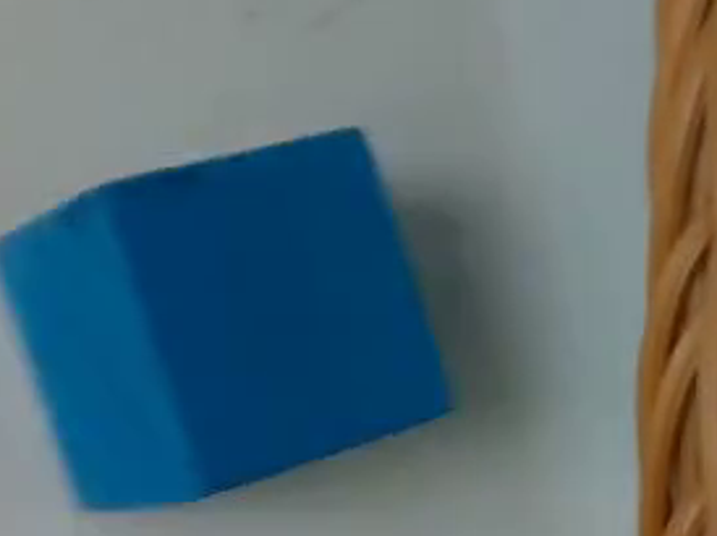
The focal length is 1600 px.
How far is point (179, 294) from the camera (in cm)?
25.2
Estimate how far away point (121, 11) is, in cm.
30.9
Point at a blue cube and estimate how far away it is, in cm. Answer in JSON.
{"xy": [226, 317], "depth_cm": 25.5}
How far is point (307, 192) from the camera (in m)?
0.265
